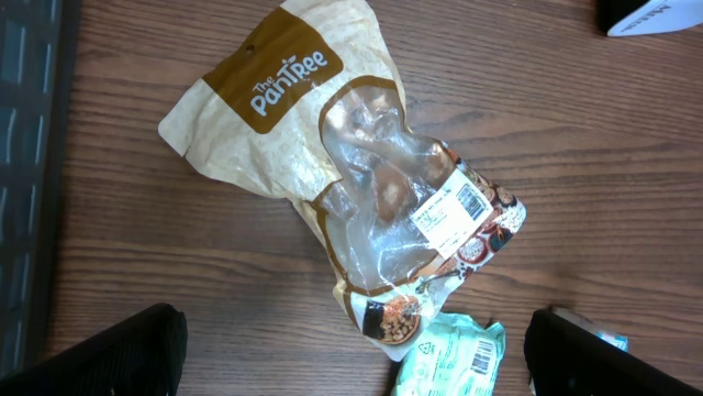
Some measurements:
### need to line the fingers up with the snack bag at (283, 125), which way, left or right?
left

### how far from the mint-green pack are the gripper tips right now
7.8 in

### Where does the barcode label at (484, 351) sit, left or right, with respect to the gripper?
right

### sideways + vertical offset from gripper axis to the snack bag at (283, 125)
1.5 in to the left; 0.8 in up

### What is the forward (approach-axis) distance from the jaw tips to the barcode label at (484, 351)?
4.6 in

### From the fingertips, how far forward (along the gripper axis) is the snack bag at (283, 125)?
5.0 in

